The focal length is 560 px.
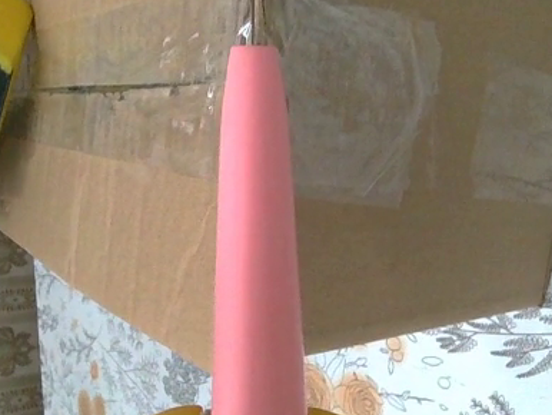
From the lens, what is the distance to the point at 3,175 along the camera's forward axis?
0.853 feet

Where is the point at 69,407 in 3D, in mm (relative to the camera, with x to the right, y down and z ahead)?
(-242, 233, 630)

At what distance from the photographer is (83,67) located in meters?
0.185

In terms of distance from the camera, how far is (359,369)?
1.003ft

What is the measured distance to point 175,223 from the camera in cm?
14.1

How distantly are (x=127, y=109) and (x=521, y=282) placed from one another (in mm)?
159

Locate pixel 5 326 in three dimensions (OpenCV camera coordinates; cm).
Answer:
(-38.3, 16.8, 75.9)

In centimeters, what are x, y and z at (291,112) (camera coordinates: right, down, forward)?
(0.3, -2.2, 13.1)

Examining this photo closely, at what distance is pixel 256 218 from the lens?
7.6cm

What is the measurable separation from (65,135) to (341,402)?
21.3 cm

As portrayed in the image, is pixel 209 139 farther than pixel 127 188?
No

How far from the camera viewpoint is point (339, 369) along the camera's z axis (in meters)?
0.318

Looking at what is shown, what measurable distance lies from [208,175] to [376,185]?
0.051m

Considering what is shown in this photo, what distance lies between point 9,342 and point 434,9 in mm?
774

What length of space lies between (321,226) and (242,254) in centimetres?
7.2

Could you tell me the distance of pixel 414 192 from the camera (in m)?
0.167

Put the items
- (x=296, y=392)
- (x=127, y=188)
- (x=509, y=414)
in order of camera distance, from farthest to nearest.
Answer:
1. (x=509, y=414)
2. (x=127, y=188)
3. (x=296, y=392)

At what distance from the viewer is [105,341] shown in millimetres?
554

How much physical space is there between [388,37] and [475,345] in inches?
6.41

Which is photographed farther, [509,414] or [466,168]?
[509,414]

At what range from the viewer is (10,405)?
74.8 centimetres

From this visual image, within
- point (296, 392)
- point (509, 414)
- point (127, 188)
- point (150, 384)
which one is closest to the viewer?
point (296, 392)

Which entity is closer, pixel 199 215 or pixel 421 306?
pixel 199 215
